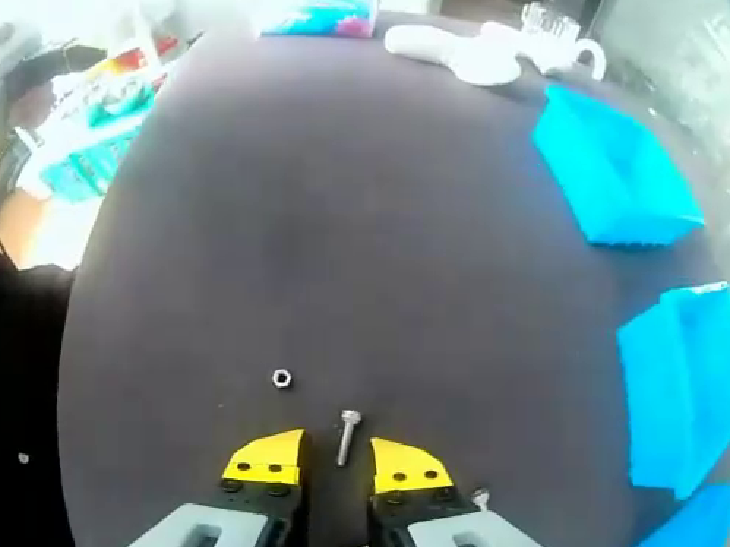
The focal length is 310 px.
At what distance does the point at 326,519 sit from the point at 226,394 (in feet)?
0.240

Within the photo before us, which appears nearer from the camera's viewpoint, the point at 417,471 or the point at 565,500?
the point at 417,471

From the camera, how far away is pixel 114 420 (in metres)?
0.108

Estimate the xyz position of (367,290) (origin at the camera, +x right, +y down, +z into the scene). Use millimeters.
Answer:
(1, 8, 149)

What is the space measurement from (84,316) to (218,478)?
0.416 ft

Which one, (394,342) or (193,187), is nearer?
(394,342)

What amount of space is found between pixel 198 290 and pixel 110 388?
0.076 m

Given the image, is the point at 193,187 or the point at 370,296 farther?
the point at 193,187

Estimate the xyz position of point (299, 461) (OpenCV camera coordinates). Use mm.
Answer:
(-20, 58, 82)

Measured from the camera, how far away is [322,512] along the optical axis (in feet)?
0.339

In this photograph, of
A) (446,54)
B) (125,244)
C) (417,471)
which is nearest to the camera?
(417,471)

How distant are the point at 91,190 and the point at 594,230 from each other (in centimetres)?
161.9

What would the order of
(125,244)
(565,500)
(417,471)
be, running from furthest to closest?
(125,244)
(565,500)
(417,471)

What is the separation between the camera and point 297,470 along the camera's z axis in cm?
7.4

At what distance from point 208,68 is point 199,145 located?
0.470 feet

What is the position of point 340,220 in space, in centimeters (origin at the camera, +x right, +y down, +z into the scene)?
(-1.3, -2.9, 16.5)

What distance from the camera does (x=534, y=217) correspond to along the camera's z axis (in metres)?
0.180

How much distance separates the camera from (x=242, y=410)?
0.394ft

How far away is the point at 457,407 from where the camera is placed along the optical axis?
0.128 meters

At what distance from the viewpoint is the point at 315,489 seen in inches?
4.26

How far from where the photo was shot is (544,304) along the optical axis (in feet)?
0.504

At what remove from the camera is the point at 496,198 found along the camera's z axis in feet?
0.600

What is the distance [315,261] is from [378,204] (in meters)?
0.049
